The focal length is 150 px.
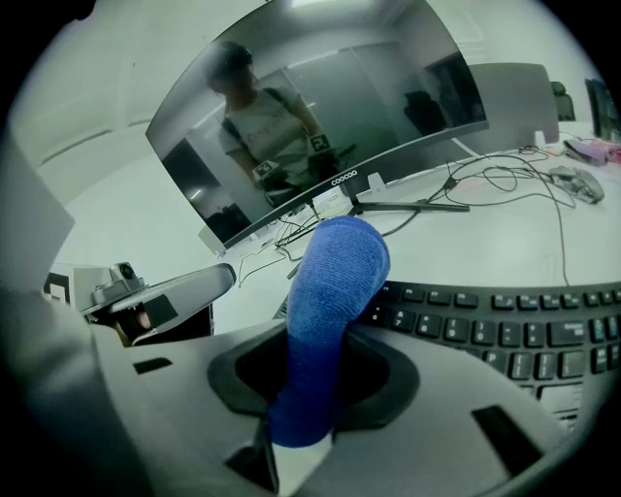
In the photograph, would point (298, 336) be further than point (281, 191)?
No

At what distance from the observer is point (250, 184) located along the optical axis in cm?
24.1

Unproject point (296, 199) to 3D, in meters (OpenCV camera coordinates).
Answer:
(-0.030, -0.085, 0.247)

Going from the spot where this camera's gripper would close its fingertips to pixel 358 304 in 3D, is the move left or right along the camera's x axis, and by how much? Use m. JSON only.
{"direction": "right", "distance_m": 0.036}

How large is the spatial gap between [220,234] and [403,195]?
427 millimetres

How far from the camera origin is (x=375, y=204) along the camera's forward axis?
0.275 m

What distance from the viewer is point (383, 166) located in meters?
0.355

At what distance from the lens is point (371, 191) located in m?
0.407

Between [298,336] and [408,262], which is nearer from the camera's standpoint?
[298,336]

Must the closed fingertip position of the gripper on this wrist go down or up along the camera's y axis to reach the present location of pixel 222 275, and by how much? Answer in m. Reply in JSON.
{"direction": "up", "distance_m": 0.031}

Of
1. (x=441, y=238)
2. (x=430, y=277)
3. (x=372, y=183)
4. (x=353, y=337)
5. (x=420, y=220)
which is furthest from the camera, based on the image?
(x=372, y=183)

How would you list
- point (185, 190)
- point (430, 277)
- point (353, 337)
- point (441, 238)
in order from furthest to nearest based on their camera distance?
1. point (185, 190)
2. point (441, 238)
3. point (430, 277)
4. point (353, 337)

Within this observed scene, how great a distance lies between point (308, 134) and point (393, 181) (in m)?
0.306

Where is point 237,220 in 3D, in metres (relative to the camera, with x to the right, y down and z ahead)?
(-0.159, -0.057, 0.283)

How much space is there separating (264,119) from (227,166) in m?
0.105

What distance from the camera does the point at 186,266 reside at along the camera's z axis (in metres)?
1.433

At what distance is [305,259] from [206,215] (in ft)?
1.001

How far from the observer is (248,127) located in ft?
0.609

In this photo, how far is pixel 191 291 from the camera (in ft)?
0.290

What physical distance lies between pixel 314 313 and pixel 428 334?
0.079 metres

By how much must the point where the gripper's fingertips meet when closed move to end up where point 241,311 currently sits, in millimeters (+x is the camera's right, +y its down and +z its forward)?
(-146, 80, 171)

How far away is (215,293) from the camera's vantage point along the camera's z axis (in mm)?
101

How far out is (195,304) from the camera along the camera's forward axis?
0.292 ft

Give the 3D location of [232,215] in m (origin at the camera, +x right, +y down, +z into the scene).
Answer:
(-0.168, -0.068, 0.277)

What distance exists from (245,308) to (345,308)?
270 millimetres

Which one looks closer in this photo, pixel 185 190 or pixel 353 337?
pixel 353 337

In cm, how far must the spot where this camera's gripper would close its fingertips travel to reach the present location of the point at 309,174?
20.8
